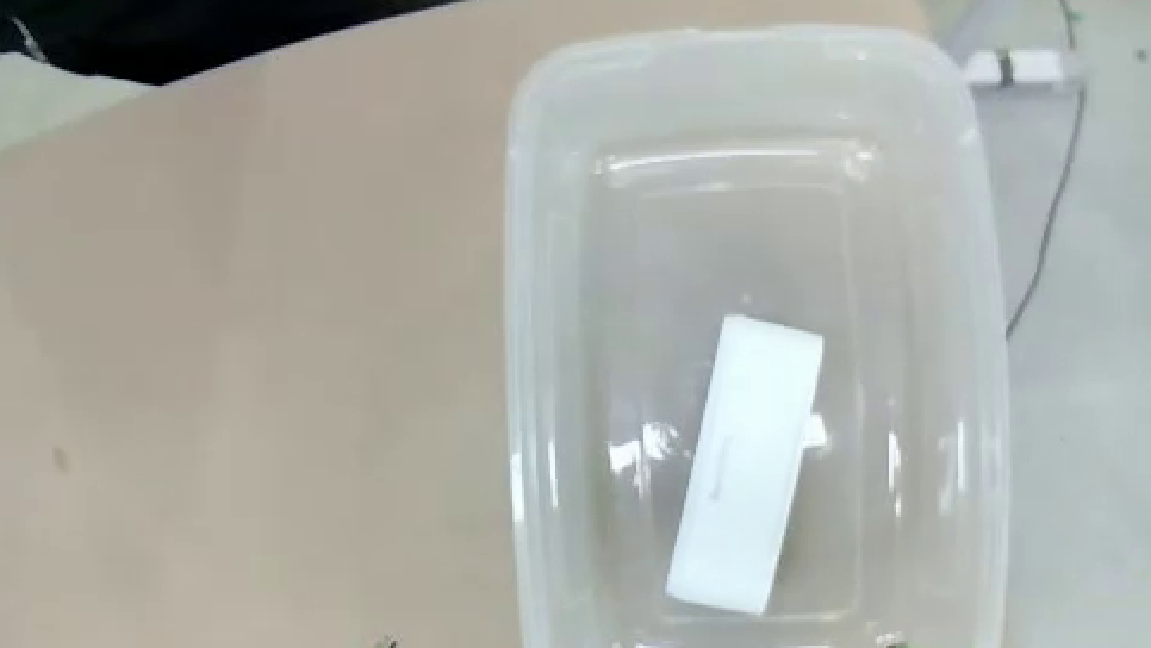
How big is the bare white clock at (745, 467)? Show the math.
Real size ≈ 13.3 cm
Opposite edges: (715, 609), (777, 324)
Apparent size = √((777 - 715)² + (609 - 324)²) = 292 px
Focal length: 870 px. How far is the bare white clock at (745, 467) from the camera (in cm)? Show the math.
Distance from the camera = focal length × real size / apparent size = 870 × 13.3 / 292 = 39.6 cm
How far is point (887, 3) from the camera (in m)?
0.44
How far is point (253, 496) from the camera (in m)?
0.50
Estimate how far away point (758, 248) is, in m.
0.45
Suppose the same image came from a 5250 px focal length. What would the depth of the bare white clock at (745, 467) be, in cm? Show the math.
Distance from the camera = focal length × real size / apparent size = 5250 × 13.3 / 292 = 239.1 cm
